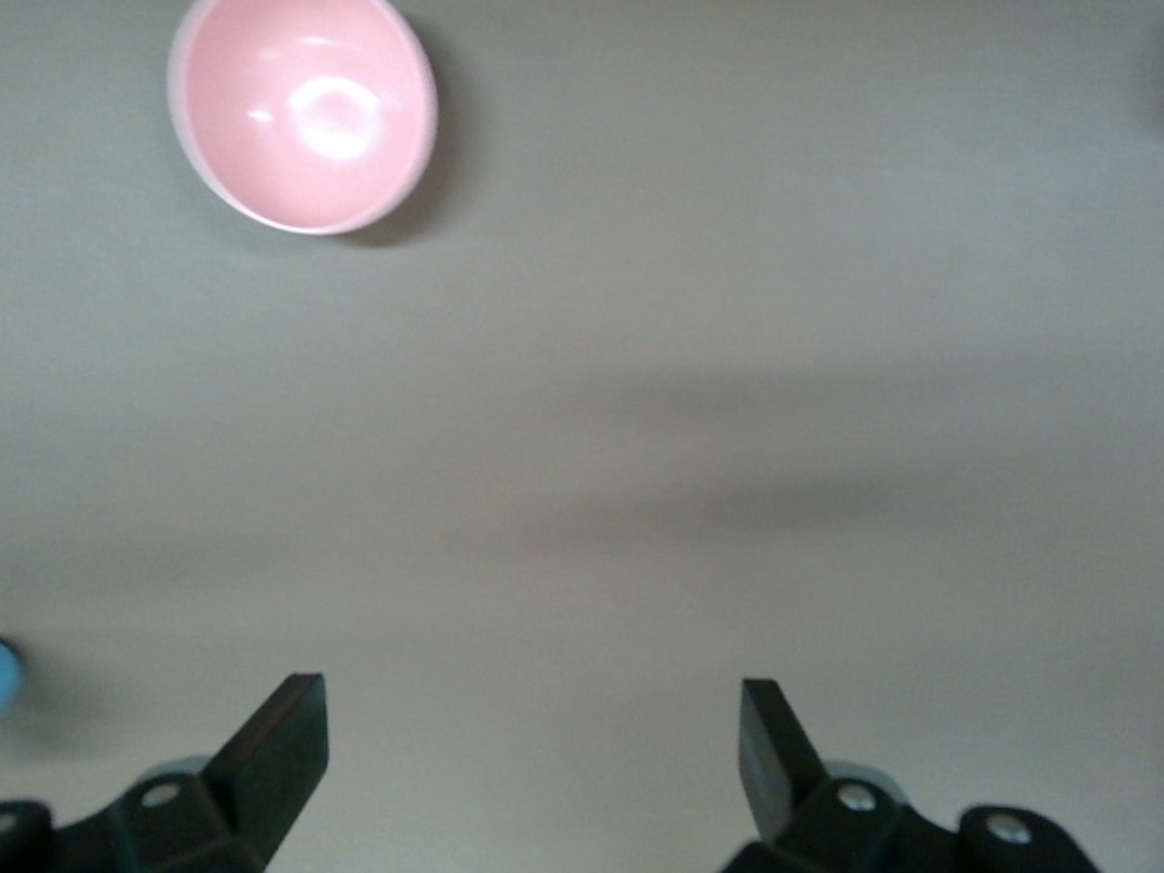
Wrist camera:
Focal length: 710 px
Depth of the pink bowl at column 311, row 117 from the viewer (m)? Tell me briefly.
About 0.421 m from the camera.
